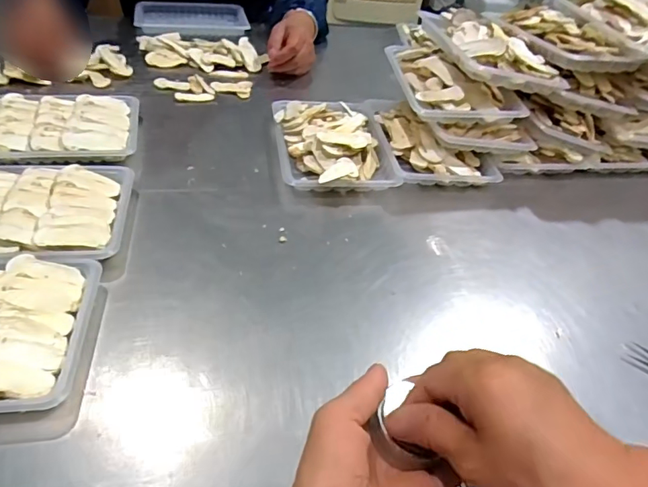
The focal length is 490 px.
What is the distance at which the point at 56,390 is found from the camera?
35.5 centimetres

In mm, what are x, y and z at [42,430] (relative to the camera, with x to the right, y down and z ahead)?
(-198, 132, 345)

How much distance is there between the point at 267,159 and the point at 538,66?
1.157ft

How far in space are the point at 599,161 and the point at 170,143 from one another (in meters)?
0.598

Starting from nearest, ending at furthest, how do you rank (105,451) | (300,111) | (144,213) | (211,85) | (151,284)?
(105,451) → (151,284) → (144,213) → (300,111) → (211,85)

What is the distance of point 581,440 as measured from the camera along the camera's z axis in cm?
22.8

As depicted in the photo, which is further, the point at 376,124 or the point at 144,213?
the point at 376,124

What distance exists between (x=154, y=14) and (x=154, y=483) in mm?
921

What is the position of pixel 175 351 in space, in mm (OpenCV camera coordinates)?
(-123, 89, 404)

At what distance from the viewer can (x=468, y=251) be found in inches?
21.41

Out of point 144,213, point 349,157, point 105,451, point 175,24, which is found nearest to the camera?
point 105,451

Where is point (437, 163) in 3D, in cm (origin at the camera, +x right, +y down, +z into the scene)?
(14.4, -10.2, 62.0)

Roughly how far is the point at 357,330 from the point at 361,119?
1.027 ft

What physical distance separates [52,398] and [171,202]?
0.819 feet

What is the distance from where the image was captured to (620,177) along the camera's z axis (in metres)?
0.716

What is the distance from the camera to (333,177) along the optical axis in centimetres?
56.8

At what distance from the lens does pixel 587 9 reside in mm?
653

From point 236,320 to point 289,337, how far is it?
5.0 cm

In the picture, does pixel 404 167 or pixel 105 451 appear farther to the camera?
pixel 404 167

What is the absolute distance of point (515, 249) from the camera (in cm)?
57.0

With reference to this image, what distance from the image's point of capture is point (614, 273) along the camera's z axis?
0.558 meters

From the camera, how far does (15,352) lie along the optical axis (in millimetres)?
360

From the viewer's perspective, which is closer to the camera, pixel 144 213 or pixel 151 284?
pixel 151 284
